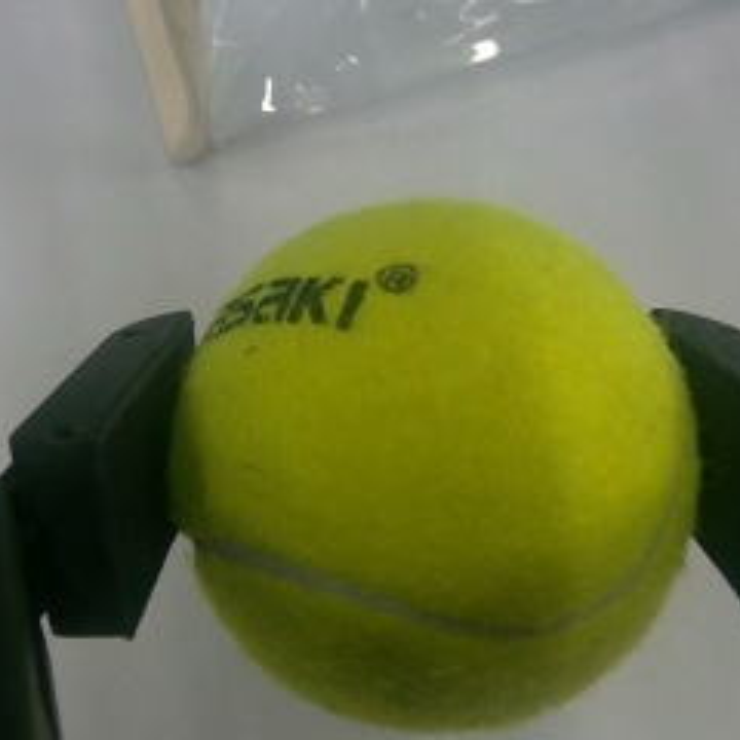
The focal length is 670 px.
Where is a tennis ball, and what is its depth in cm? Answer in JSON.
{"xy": [433, 467], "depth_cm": 6.7}
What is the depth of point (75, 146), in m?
0.198
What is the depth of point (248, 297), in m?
0.084
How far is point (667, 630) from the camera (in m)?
0.172
